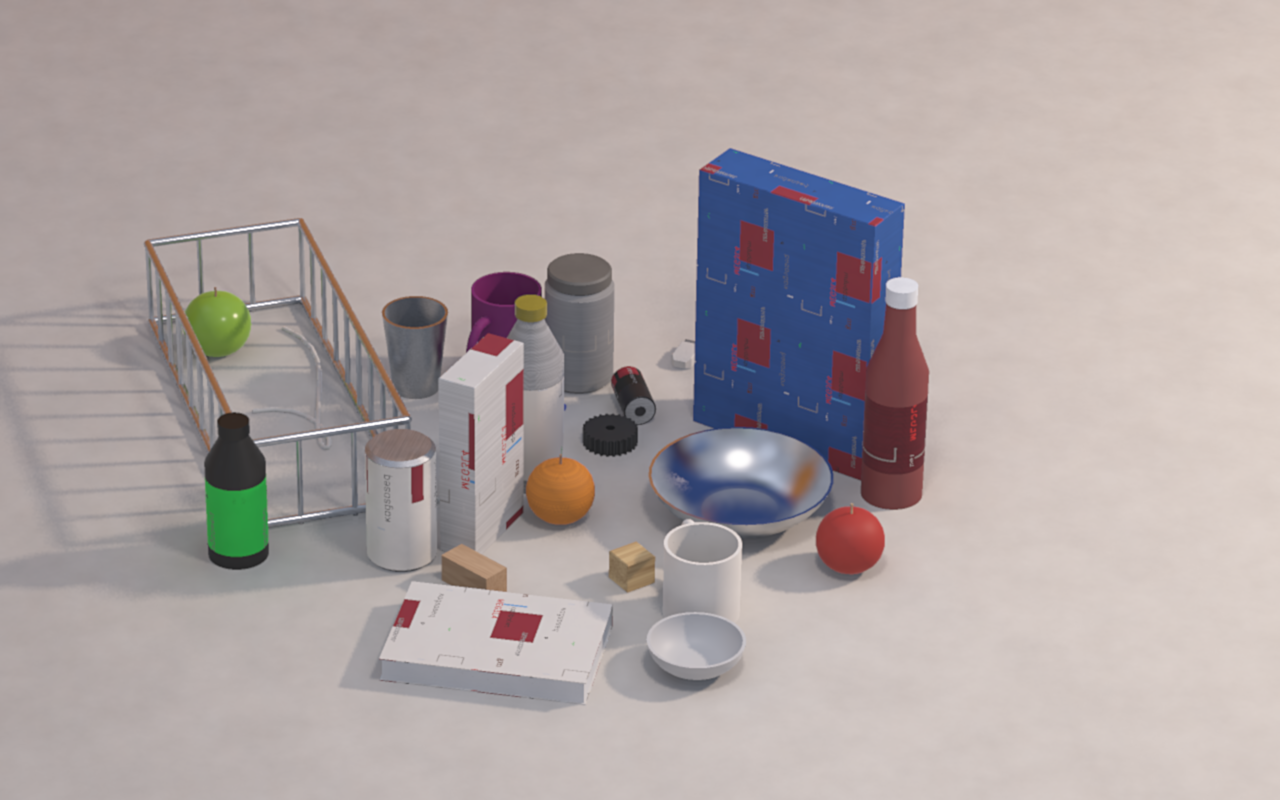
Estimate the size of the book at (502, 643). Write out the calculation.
Real size ≈ 19.4 cm
Edge pixels: (391, 630), (602, 655)
Size in pixels = √((602 − 391)² + (655 − 630)²) = 212 px
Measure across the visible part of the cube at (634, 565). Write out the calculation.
Real size ≈ 4.5 cm
Edge pixels: (609, 575), (654, 558)
Size in pixels = √((654 − 609)² + (575 − 558)²) = 48 px
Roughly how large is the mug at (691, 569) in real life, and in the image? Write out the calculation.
Real size ≈ 7.0 cm
Edge pixels: (663, 569), (740, 571)
Size in pixels = √((740 − 663)² + (571 − 569)²) = 77 px
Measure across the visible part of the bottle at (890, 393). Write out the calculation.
Real size ≈ 5.9 cm
Edge pixels: (865, 392), (927, 395)
Size in pixels = √((927 − 865)² + (395 − 392)²) = 62 px
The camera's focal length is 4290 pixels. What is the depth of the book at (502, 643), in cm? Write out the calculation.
Distance from the camera = focal length × real size ÷ size in pixels = 4290 × 19.4 ÷ 212 = 392.6 cm
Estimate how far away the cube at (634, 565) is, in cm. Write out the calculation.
Distance from the camera = focal length × real size ÷ size in pixels = 4290 × 4.5 ÷ 48 = 402.2 cm
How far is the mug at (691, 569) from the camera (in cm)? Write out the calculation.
Distance from the camera = focal length × real size ÷ size in pixels = 4290 × 7.0 ÷ 77 = 390.0 cm
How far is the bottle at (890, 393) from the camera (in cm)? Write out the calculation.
Distance from the camera = focal length × real size ÷ size in pixels = 4290 × 5.9 ÷ 62 = 408.2 cm
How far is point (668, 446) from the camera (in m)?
4.143
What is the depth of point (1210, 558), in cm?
406.5
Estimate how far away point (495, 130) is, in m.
4.797
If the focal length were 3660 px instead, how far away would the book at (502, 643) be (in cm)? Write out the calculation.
Distance from the camera = focal length × real size ÷ size in pixels = 3660 × 19.4 ÷ 212 = 334.9 cm
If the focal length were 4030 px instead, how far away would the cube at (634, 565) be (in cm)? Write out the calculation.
Distance from the camera = focal length × real size ÷ size in pixels = 4030 × 4.5 ÷ 48 = 377.8 cm
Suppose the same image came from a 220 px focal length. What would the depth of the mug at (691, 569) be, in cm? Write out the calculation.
Distance from the camera = focal length × real size ÷ size in pixels = 220 × 7.0 ÷ 77 = 20.0 cm
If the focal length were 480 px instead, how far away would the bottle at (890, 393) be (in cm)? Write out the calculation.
Distance from the camera = focal length × real size ÷ size in pixels = 480 × 5.9 ÷ 62 = 45.7 cm
